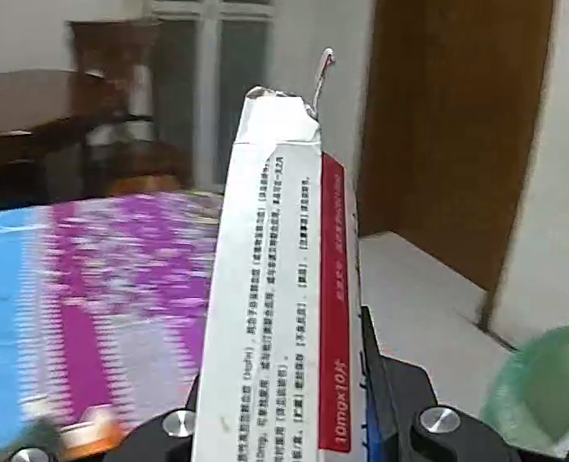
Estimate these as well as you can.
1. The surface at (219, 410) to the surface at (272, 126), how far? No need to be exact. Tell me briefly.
The surface at (219, 410) and the surface at (272, 126) are 7 centimeters apart.
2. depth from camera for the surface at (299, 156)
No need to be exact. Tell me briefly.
The depth of the surface at (299, 156) is 12 centimeters.
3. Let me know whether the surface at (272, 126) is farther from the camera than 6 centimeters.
Yes
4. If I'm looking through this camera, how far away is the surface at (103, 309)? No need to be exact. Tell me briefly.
From the lens, the surface at (103, 309) is about 43 centimeters away.
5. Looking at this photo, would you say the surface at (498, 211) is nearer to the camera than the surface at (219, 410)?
No
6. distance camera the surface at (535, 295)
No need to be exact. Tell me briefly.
From where the picture was taken, the surface at (535, 295) is about 147 centimeters away.
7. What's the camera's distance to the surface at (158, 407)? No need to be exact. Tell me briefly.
The depth of the surface at (158, 407) is 32 centimeters.
